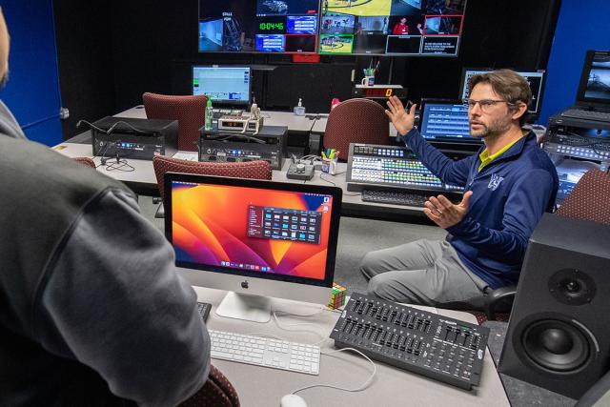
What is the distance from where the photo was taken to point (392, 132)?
3820 mm

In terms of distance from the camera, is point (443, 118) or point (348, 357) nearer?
point (348, 357)

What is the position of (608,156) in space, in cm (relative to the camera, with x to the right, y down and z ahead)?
(211, -32, 313)

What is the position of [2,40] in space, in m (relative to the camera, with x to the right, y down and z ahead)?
(-0.39, -0.21, 0.59)

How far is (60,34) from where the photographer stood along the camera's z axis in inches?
199

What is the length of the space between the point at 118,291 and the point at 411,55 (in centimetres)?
485

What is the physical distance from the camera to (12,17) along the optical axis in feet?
13.9

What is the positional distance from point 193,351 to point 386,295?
1.42m

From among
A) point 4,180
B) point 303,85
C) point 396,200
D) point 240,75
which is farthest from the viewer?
point 303,85

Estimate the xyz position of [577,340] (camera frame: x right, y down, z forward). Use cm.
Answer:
(63, 32, 104)

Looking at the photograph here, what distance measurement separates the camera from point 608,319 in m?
1.00

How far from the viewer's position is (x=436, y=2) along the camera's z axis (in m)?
4.66

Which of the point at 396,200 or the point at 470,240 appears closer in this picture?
the point at 470,240

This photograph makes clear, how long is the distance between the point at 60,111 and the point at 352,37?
340 centimetres

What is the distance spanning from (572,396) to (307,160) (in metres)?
1.92

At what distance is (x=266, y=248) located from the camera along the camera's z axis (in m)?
1.29

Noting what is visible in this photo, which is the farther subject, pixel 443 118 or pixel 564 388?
pixel 443 118

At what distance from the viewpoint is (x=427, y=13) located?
15.4 feet

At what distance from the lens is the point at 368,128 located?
11.5 feet

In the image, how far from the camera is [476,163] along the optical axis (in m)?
2.21

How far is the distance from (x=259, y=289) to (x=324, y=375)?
0.33 m

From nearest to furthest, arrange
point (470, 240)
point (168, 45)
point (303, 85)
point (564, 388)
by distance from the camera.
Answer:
1. point (564, 388)
2. point (470, 240)
3. point (303, 85)
4. point (168, 45)

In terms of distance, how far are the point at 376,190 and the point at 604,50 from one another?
3.12 meters
